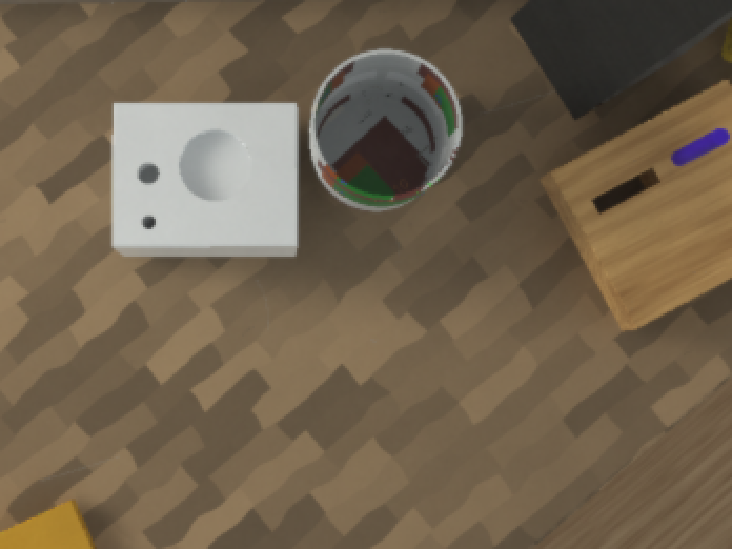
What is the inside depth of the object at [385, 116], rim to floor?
8.2 cm
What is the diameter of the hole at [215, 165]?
2.9 cm
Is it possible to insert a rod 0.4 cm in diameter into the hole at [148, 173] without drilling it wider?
yes
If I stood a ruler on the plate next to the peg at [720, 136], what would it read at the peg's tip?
6.7 cm
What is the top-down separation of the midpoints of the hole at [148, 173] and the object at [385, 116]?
9.5 cm
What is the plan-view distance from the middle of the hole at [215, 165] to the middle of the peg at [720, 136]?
19.2 cm
